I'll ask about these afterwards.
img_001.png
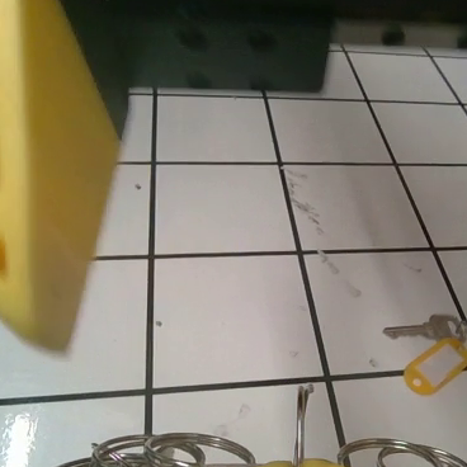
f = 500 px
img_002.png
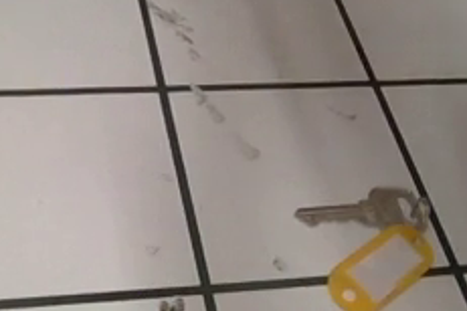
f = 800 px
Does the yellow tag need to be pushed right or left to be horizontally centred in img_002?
Left
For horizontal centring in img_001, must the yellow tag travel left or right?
Left
